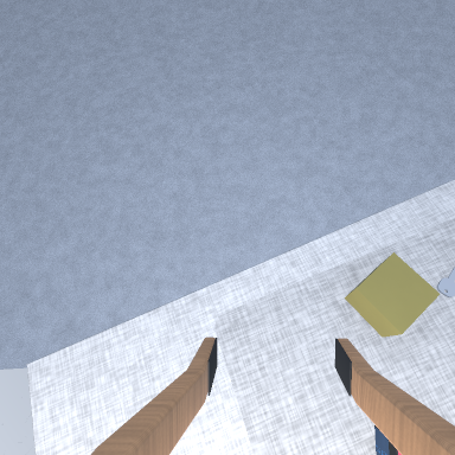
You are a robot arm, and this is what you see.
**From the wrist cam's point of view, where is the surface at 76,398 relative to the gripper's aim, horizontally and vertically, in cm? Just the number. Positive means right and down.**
[-20.2, 12.9]

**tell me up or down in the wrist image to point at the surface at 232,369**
down

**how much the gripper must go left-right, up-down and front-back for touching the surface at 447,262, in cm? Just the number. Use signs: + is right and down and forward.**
[21.5, -0.9, 20.1]

